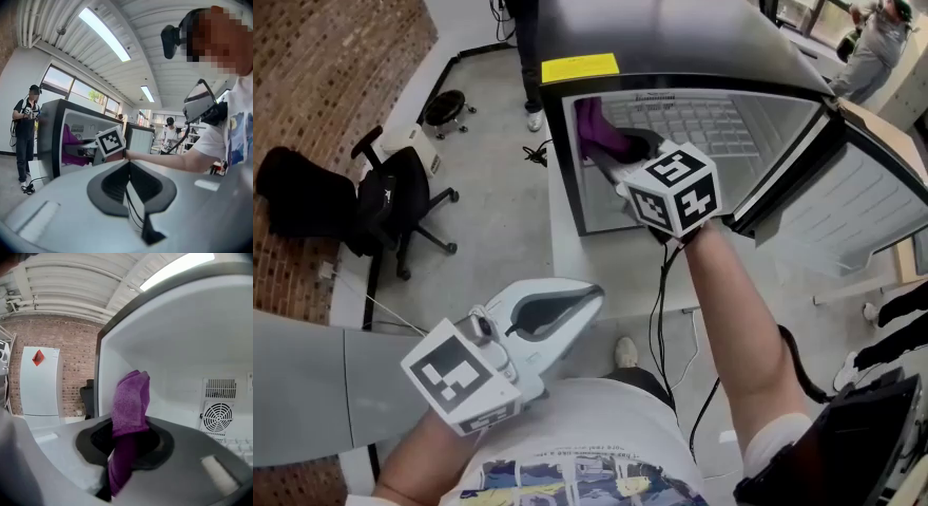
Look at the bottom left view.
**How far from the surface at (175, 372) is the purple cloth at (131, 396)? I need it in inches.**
about 6.9 inches

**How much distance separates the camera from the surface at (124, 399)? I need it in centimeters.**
about 9.0 centimeters

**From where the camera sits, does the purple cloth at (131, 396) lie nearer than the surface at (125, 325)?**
no

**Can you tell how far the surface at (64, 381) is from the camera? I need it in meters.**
about 1.119 meters

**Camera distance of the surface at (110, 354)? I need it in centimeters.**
about 10.5 centimeters

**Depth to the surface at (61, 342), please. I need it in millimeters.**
about 1028 millimeters

